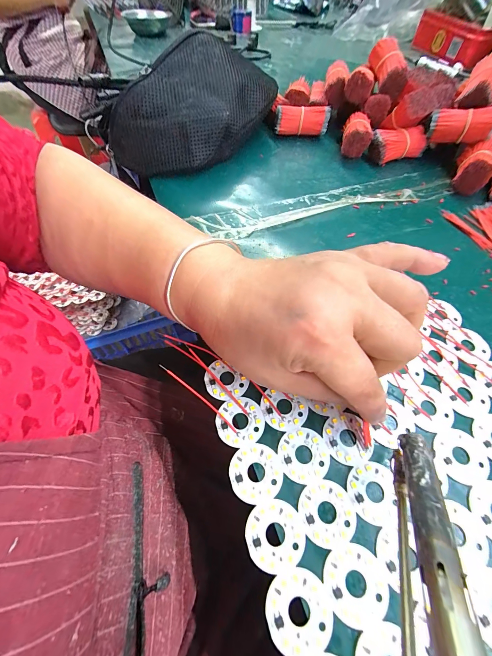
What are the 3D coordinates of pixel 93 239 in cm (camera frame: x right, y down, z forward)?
(-11.2, -6.5, 19.9)

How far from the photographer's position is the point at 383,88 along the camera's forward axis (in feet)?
1.248

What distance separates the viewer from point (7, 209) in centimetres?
19.1

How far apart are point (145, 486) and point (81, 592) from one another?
87mm

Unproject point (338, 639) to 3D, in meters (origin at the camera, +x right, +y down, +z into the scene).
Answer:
(0.043, 0.145, 0.126)

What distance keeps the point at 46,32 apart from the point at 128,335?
1.245 meters

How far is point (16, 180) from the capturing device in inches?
7.68

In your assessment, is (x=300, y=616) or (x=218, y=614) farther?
(x=218, y=614)

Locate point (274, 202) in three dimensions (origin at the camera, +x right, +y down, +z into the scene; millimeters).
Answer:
(33, -149, 320)

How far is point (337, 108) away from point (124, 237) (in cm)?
42.9

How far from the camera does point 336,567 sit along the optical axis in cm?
13.9

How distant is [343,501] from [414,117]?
44.2 cm

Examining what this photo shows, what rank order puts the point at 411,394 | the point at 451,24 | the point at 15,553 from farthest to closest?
the point at 451,24
the point at 411,394
the point at 15,553

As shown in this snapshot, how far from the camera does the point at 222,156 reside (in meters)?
0.354

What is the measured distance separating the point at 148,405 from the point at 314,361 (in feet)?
0.710

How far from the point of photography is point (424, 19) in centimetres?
61.4

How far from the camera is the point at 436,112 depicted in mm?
334

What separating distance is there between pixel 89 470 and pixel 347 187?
38.1 cm

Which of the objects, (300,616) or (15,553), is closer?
(15,553)

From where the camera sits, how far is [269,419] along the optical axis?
17.8cm

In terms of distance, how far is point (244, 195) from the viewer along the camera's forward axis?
0.332m

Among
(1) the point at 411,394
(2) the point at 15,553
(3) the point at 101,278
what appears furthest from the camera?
(3) the point at 101,278

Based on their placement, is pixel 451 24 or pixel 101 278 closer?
pixel 101 278
